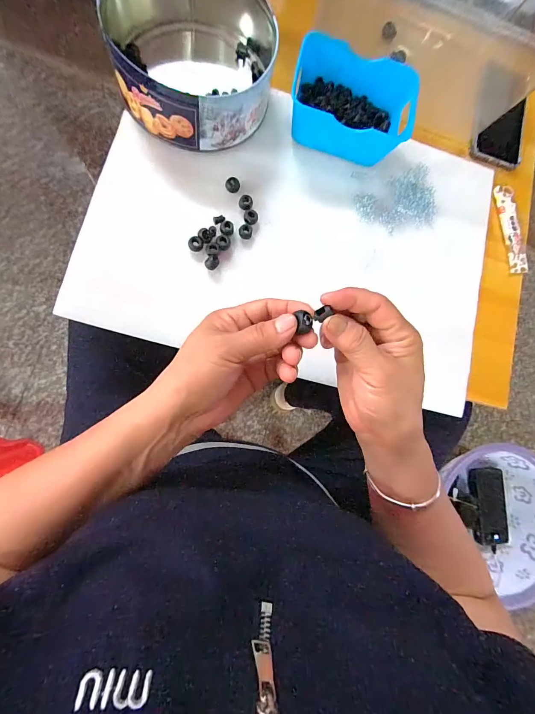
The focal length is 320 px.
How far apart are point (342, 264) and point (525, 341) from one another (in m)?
0.923

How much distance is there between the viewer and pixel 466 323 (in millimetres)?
453

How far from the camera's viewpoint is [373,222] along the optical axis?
1.442ft

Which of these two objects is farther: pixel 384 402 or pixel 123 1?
pixel 123 1

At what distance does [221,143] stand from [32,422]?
2.637 ft

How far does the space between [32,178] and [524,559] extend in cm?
152.9

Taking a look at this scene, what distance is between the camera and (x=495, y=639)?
0.795 feet

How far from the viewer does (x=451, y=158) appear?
46.8cm

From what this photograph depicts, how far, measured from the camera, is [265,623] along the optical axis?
0.182 metres

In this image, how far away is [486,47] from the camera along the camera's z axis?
512 millimetres

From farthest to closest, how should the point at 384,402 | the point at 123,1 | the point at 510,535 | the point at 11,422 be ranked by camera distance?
the point at 11,422 > the point at 510,535 > the point at 123,1 > the point at 384,402

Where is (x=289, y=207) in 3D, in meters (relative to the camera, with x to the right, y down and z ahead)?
(0.028, -0.197, 0.427)

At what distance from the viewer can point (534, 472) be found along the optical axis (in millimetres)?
685

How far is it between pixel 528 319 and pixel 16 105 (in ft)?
5.470

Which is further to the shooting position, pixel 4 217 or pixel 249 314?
pixel 4 217

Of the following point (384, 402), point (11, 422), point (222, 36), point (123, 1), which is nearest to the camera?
point (384, 402)

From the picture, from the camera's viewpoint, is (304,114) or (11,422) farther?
(11,422)

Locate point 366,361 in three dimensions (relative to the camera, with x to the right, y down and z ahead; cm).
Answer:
(7.1, 0.3, 23.0)

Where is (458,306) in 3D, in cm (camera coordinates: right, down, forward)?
(26.7, -7.0, 45.2)

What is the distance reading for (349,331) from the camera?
23.0 centimetres

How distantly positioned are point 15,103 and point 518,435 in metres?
1.791

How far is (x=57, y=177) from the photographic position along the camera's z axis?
91.1 centimetres

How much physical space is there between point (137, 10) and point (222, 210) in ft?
0.734
